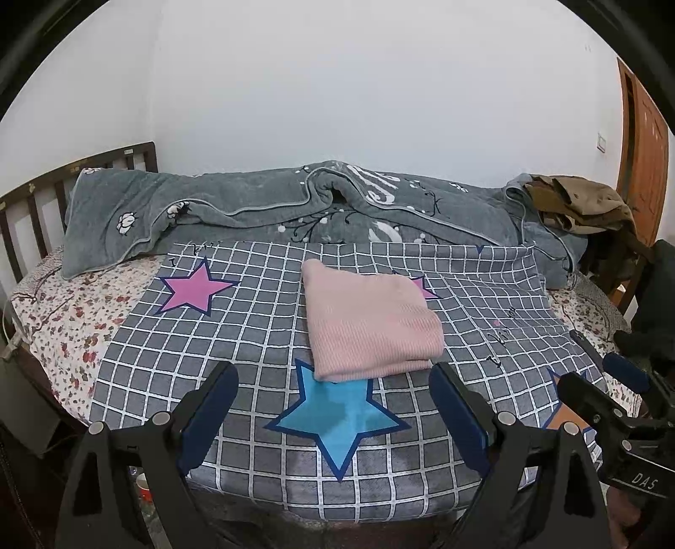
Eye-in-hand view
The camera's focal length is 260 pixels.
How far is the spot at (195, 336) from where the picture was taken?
38.0 cm

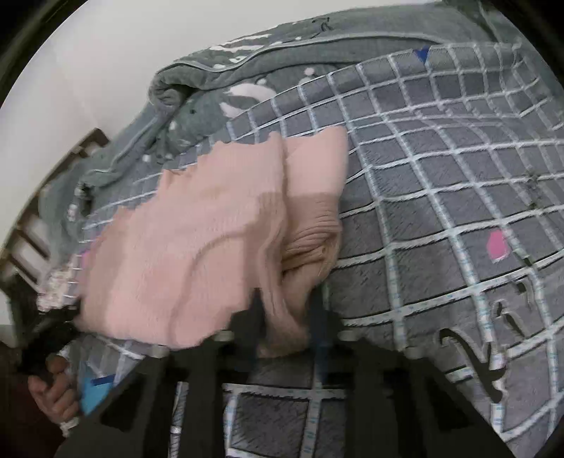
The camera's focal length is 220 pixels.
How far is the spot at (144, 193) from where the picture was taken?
35.2 cm

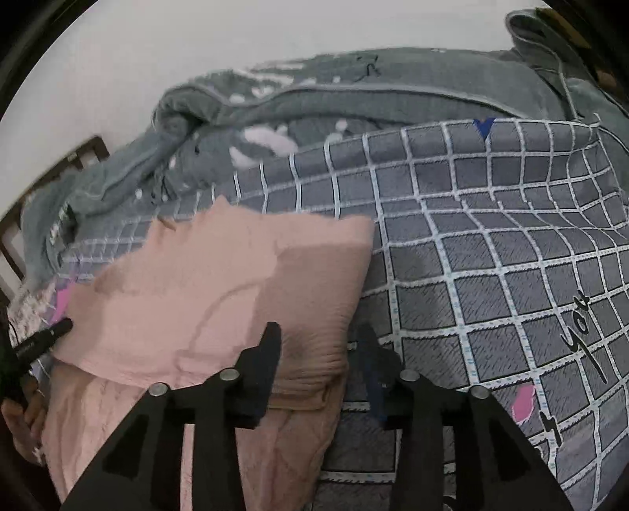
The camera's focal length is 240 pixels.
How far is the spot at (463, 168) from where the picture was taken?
19.9 cm

